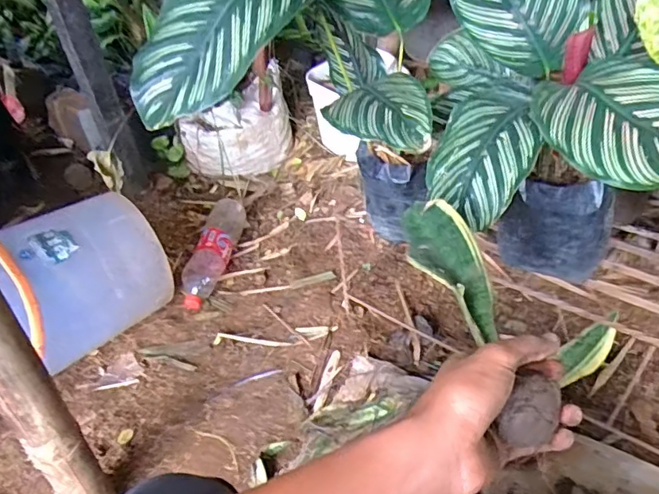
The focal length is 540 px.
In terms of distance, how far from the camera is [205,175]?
149.3cm

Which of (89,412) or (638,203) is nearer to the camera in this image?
(89,412)

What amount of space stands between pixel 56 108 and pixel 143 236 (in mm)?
807

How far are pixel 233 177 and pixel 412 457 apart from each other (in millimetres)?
1215

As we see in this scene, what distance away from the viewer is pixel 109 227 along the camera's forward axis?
0.98 m

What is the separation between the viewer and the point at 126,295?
3.348ft

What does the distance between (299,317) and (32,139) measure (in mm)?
1130

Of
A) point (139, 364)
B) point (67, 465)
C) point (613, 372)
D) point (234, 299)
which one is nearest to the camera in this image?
point (67, 465)

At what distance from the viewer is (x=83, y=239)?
3.117 feet

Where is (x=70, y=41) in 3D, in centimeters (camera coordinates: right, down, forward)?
(-53.6, -42.5, 110.9)

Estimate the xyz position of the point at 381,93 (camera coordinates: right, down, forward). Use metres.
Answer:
(0.064, -0.190, 0.662)

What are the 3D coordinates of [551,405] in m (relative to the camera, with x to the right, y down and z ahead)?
(0.141, 0.101, 0.341)

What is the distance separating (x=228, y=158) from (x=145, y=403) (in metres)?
0.69

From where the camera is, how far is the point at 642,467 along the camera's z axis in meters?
0.79

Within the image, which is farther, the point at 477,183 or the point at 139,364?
the point at 139,364

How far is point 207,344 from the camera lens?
1116 millimetres

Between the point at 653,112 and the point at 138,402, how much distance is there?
3.066ft

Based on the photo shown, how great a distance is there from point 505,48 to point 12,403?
2.325ft

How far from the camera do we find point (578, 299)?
110.6 cm

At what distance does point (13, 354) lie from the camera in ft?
1.92

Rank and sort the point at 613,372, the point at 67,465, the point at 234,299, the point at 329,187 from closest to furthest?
the point at 67,465, the point at 613,372, the point at 234,299, the point at 329,187

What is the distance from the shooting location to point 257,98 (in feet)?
4.72

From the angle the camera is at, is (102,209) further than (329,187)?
No
